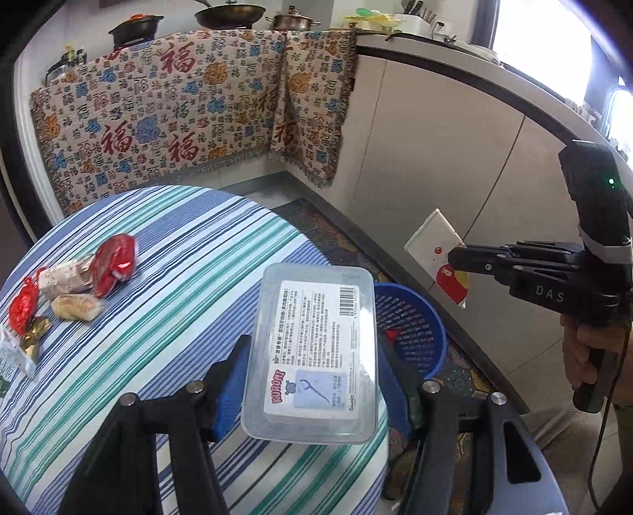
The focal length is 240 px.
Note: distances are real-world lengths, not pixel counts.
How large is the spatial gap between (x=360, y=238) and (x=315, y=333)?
2.644ft

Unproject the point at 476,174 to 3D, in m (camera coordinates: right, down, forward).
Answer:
(0.383, -0.227, 0.445)

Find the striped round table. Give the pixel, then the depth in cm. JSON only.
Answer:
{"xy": [178, 285], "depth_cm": 23.1}

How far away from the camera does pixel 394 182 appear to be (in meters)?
0.653

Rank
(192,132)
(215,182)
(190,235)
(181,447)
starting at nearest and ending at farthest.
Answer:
1. (181,447)
2. (190,235)
3. (192,132)
4. (215,182)

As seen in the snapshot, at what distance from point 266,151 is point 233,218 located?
2.607ft

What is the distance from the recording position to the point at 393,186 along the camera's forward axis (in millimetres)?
661

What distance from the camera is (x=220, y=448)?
13.6 cm

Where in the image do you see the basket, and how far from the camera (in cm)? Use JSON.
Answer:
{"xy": [412, 329], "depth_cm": 54.8}

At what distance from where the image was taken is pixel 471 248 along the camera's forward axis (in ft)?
0.536

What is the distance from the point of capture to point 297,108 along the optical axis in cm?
72.7

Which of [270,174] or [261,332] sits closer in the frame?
[261,332]

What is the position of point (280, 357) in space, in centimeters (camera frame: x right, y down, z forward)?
(-1.3, 3.3, 9.0)

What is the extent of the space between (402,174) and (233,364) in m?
0.678

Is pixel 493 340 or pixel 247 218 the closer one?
pixel 247 218

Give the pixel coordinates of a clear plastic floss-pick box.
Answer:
[313,357]

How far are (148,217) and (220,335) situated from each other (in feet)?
0.805

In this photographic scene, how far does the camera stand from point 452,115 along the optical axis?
421 mm

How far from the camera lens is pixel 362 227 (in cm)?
83.9

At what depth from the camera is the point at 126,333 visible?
0.599 ft
